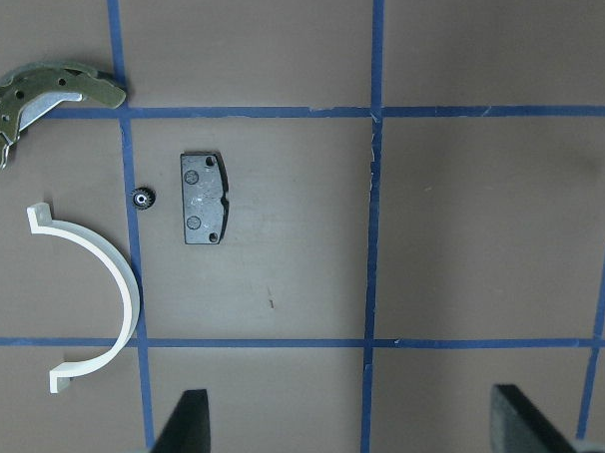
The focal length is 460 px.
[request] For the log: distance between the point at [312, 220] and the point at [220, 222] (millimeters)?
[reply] 92 mm
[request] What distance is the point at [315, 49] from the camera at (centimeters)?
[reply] 42.6 cm
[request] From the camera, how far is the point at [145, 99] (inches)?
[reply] 17.3 in
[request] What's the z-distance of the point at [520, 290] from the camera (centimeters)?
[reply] 47.4 cm
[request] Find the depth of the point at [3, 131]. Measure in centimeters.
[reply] 43.4 cm
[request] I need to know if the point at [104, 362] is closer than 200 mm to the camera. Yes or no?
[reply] no
